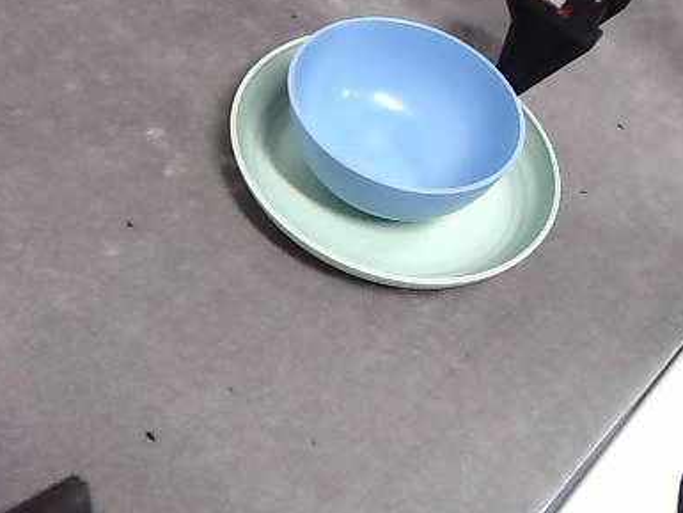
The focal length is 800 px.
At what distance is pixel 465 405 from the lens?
40.8 cm

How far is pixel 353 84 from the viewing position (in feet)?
1.679

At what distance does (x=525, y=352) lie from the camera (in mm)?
436

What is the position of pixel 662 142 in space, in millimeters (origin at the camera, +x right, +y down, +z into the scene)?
(230, -81, 571)

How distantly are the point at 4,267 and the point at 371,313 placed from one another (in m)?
0.184

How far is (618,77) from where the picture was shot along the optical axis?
0.606m

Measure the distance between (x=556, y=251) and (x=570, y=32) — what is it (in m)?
0.134

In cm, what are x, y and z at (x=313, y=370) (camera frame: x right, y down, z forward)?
(-1.4, 5.7, 40.3)

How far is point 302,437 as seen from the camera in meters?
0.380

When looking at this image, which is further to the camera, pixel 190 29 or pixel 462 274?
pixel 190 29

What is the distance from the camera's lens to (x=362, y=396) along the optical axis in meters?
0.400

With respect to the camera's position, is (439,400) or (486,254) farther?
(486,254)

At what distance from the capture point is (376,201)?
1.420ft

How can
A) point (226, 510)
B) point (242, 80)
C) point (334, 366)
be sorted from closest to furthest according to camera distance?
point (226, 510) < point (334, 366) < point (242, 80)

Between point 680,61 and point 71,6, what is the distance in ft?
1.478

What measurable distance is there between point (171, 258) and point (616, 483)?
25.7 centimetres

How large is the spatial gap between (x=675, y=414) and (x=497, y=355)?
10.4cm

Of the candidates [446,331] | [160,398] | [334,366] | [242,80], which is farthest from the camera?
[242,80]

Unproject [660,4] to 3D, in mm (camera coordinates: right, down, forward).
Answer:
(269, -212, 679)

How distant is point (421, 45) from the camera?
504mm

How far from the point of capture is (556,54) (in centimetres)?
51.2

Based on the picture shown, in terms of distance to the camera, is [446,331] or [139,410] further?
[446,331]

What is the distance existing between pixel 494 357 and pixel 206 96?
0.775ft
